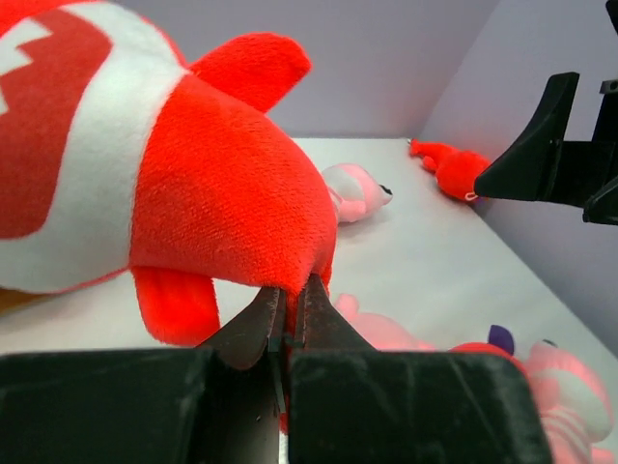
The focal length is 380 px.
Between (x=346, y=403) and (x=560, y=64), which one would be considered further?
(x=560, y=64)

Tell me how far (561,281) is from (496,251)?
0.443ft

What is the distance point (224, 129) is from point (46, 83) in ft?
0.173

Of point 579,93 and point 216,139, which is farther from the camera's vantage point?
point 579,93

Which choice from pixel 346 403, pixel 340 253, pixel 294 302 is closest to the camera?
pixel 346 403

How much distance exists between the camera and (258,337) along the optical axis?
0.082 m

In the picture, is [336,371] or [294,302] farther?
[294,302]

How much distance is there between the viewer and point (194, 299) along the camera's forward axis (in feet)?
0.433

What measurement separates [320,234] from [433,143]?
2.611 ft

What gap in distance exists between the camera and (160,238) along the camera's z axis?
0.122 metres

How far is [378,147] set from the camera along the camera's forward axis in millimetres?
845

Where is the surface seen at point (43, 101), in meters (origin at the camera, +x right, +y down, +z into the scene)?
(-0.078, -0.040, 0.109)

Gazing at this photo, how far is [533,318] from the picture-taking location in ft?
1.998

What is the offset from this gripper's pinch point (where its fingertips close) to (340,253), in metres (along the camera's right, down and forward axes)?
(0.049, 0.008, 0.416)

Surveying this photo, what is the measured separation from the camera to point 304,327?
0.292ft

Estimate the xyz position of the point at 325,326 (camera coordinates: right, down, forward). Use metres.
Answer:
(0.003, 0.021, 0.090)

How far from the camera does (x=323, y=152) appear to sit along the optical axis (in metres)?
0.755

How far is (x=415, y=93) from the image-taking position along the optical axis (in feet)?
2.721

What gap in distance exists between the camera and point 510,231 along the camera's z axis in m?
0.776

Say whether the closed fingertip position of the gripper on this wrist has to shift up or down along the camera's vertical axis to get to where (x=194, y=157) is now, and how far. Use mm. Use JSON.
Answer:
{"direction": "up", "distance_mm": 42}

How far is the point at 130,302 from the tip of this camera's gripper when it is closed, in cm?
32.4

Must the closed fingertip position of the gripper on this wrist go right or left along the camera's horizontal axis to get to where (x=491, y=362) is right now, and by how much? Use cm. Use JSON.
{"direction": "right", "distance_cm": 2.2}

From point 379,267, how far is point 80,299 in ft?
1.280

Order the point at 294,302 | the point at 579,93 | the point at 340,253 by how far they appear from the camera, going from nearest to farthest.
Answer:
the point at 294,302 < the point at 340,253 < the point at 579,93

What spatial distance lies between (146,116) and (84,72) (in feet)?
0.075

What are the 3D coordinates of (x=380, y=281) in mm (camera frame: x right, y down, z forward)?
(101, 65, 552)

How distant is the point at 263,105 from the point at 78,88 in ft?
0.205
